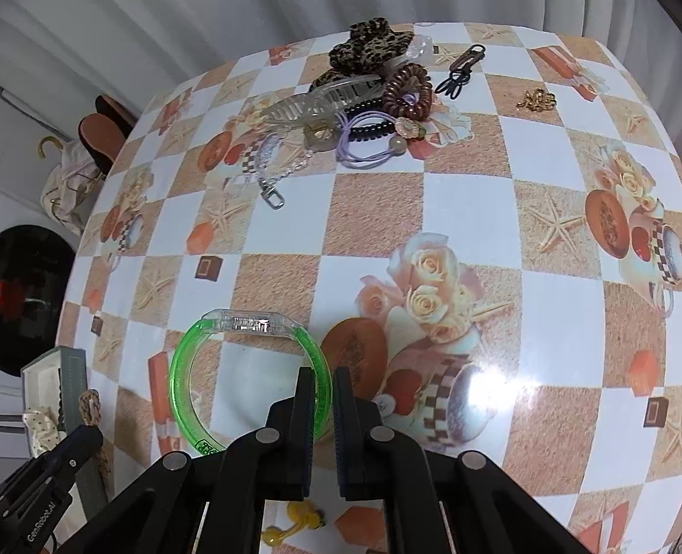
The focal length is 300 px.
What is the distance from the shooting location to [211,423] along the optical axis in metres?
0.18

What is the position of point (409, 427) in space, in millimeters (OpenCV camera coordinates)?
(39, 83, 149)

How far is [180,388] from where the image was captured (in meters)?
0.13

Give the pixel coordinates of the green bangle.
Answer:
(236, 358)

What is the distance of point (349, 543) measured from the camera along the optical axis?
0.431ft

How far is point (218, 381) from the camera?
19.1 centimetres

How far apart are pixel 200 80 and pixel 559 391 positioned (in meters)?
0.56

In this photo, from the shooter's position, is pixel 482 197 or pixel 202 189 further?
pixel 202 189

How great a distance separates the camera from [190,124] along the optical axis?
0.31 metres

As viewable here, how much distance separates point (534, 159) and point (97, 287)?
0.45 metres

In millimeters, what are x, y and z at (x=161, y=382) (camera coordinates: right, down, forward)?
(-148, 85, 205)

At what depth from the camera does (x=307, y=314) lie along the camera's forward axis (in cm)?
18.8

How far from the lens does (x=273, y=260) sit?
0.683 feet

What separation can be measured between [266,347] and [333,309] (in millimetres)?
52

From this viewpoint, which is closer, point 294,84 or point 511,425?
point 511,425

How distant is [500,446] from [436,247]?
0.12m

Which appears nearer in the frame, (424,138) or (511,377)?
(511,377)

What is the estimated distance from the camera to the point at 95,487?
0.18m
